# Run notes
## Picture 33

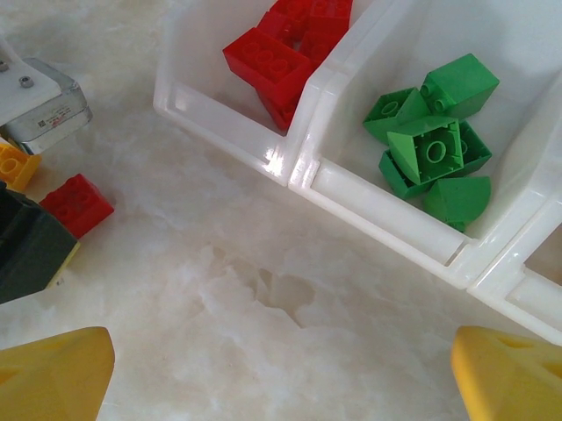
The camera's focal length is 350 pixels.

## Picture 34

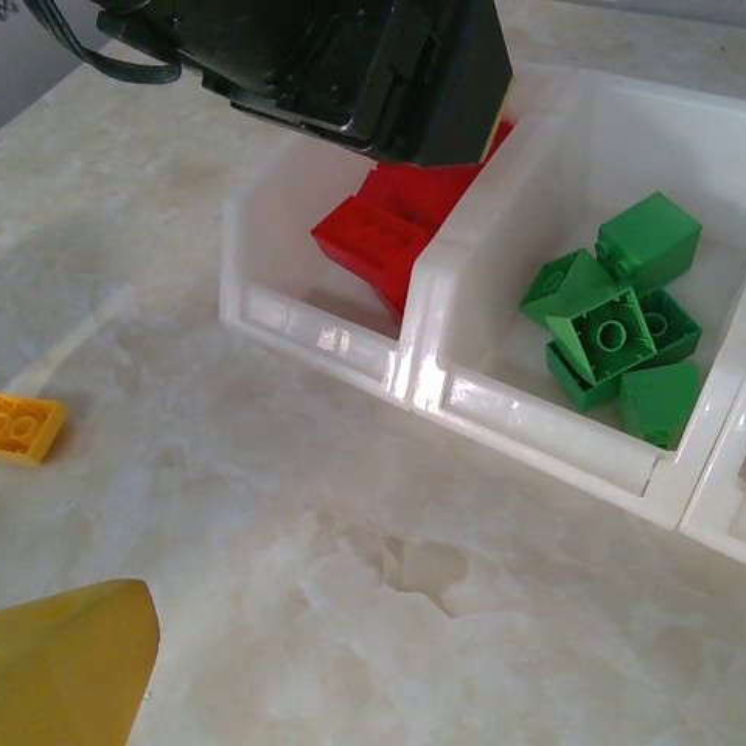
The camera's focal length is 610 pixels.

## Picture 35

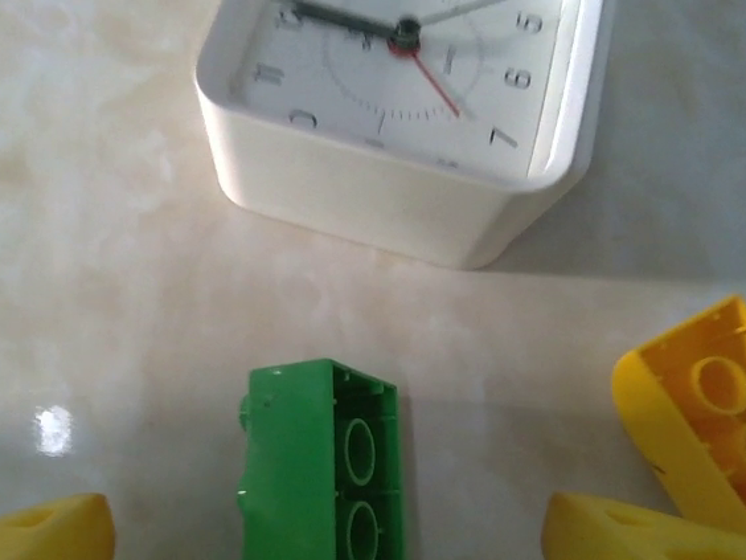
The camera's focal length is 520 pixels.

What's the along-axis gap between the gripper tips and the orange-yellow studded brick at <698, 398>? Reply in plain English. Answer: The forward distance from the fingertips along the approach axis to the orange-yellow studded brick at <698, 398> is 25 millimeters.
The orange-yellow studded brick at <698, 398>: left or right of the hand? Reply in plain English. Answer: In this image, the orange-yellow studded brick at <698, 398> sits on the gripper's right.
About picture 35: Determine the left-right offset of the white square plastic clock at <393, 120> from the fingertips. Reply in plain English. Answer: With respect to the gripper tips, the lateral displacement of the white square plastic clock at <393, 120> is 15 millimeters to the right.
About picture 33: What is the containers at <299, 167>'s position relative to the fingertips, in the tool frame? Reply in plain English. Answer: To land the fingertips on the containers at <299, 167>, translate the gripper 11 millimeters to the right, 6 millimeters up and 134 millimeters forward.
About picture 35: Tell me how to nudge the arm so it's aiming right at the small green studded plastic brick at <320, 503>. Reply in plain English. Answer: The planar move that aligns the end effector with the small green studded plastic brick at <320, 503> is 2 millimeters to the left and 5 millimeters up.
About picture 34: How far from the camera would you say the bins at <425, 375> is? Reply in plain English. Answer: Seen from the camera, the bins at <425, 375> lie at a depth of 262 millimeters.
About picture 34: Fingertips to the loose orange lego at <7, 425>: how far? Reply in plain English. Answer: Measured from the fingertips, the loose orange lego at <7, 425> is 326 millimeters away.
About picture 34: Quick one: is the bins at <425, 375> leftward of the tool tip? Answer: yep
